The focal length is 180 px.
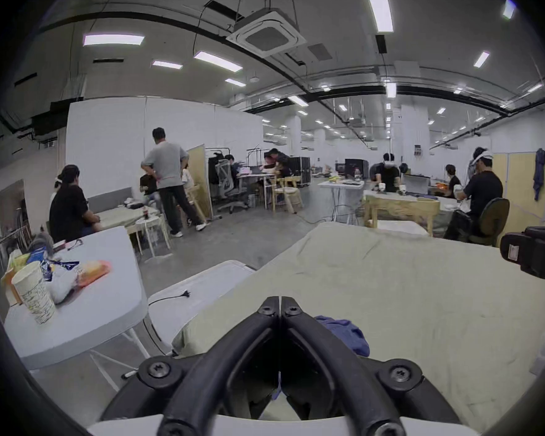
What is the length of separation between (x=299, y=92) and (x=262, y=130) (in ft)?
7.512

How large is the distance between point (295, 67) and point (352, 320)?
27.049 ft

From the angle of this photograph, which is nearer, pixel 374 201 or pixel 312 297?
pixel 312 297

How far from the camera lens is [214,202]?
422.2cm

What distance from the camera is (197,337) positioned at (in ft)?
1.269

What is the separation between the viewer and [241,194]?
3.873 metres

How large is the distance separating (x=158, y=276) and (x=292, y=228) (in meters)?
1.862

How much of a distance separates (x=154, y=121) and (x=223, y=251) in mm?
3824

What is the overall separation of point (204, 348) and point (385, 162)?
3656 mm

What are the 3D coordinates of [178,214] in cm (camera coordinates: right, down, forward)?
(-153.5, -6.2, 261.8)

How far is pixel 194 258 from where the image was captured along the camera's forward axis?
1.808 meters

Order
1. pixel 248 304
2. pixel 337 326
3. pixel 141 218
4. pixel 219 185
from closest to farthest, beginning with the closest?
1. pixel 337 326
2. pixel 248 304
3. pixel 141 218
4. pixel 219 185

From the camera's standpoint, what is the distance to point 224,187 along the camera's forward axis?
11.518 ft

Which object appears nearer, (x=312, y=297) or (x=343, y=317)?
(x=343, y=317)

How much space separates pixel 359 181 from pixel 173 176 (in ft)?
7.705

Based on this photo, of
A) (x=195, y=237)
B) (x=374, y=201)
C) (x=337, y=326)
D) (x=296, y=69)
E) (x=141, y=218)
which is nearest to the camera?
(x=337, y=326)

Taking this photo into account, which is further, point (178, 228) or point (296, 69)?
point (296, 69)

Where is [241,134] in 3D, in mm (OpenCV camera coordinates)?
(-1096, -2846, 5546)

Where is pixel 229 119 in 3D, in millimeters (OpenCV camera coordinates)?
(-1435, -3181, 5078)

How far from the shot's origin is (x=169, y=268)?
5.178 ft

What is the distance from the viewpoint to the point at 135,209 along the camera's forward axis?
2.328 metres

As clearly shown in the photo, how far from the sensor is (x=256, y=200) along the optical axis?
13.869 ft

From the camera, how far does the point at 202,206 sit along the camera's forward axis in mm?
3030
